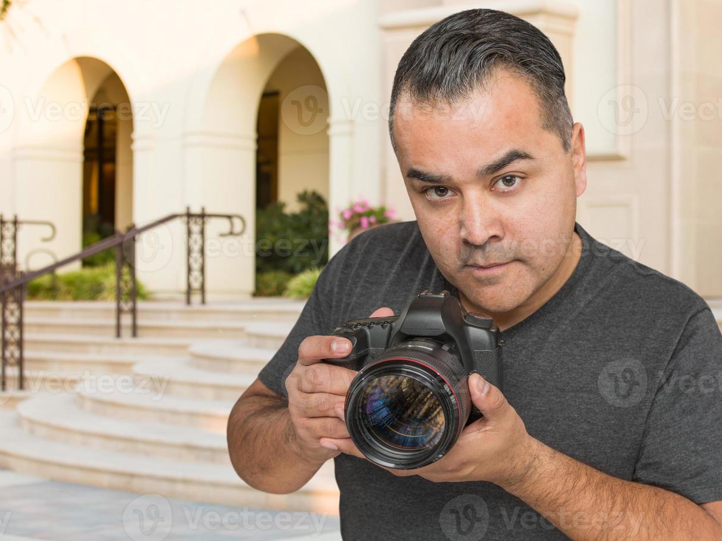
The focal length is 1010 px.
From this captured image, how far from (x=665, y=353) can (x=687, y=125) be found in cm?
893

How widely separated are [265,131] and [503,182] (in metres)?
15.7

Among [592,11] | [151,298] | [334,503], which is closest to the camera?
[334,503]

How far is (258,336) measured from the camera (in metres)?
8.38

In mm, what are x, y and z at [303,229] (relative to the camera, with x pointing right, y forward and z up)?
(-835, 14690, 596)

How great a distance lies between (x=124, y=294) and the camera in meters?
12.3

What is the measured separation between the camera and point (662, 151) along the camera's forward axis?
32.9 feet

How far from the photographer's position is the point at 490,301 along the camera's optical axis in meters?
1.69

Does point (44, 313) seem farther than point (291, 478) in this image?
Yes

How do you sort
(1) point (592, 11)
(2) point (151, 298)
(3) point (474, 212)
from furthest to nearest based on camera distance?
(2) point (151, 298) > (1) point (592, 11) > (3) point (474, 212)

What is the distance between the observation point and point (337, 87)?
12.2 meters

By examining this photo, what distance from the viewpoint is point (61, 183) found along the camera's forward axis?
49.7 feet

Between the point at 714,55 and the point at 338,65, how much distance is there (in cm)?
435

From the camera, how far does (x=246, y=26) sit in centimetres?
1303

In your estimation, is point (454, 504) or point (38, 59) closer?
point (454, 504)

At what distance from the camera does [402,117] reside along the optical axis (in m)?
1.67

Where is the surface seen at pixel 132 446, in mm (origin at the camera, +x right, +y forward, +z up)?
(-1564, 6872, -1204)

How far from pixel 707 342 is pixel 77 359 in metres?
9.27

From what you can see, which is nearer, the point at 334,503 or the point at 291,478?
the point at 291,478

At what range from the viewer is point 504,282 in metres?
1.67

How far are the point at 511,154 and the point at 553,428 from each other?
47cm

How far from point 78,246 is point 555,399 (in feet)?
47.2

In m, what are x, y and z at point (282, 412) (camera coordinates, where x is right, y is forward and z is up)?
(-0.14, 1.86, -0.26)
